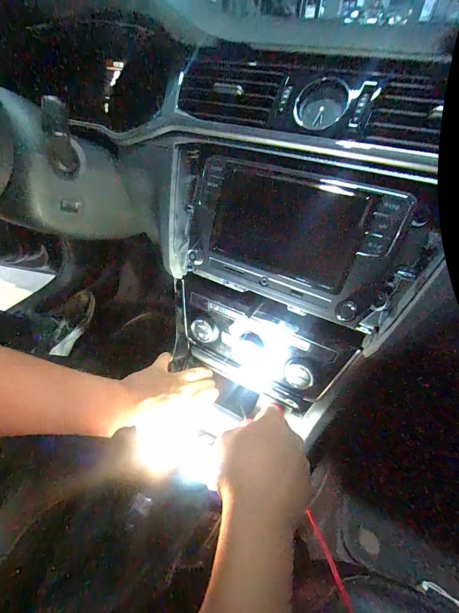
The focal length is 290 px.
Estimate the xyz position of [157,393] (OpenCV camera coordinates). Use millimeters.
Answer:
(-86, 105, 345)

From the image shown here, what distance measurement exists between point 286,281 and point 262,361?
0.130 metres

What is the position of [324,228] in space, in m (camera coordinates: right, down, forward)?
(0.094, -0.078, 0.285)

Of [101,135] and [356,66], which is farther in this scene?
[101,135]

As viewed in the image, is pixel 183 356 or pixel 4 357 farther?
pixel 183 356

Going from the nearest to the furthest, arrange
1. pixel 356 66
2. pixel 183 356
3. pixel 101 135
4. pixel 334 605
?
pixel 356 66, pixel 334 605, pixel 101 135, pixel 183 356

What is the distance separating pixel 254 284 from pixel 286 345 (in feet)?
0.301

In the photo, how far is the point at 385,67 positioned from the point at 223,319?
0.981ft

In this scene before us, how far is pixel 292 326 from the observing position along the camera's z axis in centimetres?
34.3

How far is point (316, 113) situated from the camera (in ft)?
0.914

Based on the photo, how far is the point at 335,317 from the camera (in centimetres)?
29.7

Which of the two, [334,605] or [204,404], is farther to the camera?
[204,404]

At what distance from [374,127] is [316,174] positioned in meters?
0.058

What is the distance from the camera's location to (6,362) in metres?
0.270

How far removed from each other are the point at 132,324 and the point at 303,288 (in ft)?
2.385

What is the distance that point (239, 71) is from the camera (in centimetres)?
29.9

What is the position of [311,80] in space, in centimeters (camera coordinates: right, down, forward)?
(7.8, -21.4, 27.2)

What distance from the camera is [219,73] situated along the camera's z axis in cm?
31.1

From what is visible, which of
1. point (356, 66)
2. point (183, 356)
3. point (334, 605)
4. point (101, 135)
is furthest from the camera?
point (183, 356)

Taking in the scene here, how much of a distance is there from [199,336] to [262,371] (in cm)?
10.0

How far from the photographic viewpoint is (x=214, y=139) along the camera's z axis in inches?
12.52

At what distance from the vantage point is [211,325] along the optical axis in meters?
0.399

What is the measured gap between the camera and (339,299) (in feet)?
0.922
